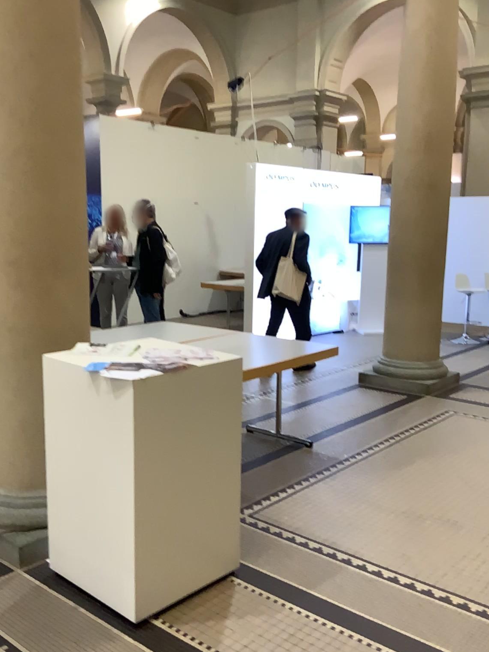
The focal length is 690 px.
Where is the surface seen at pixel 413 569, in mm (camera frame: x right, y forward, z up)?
(767, 3118, -1110)

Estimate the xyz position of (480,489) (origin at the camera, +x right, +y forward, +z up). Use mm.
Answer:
(1384, 4038, -959)

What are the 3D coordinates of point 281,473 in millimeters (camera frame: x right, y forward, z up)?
(229, 4279, -923)

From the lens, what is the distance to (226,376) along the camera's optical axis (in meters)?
2.88

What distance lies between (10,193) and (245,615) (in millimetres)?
2067

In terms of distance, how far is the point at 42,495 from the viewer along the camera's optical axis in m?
3.29

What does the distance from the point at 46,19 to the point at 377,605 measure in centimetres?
287

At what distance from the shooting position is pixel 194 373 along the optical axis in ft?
8.92

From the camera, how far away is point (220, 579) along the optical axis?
9.76ft

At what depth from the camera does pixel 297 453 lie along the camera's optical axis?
4615 millimetres

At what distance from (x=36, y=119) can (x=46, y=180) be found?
26cm

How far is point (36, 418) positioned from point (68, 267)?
740 mm

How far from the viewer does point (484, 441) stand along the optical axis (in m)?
4.86

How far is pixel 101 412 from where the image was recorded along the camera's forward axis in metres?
2.61

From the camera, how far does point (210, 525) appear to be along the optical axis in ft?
9.57

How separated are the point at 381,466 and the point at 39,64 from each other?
304 centimetres

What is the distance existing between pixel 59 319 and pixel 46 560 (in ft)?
3.65

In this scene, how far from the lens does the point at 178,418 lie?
8.79ft
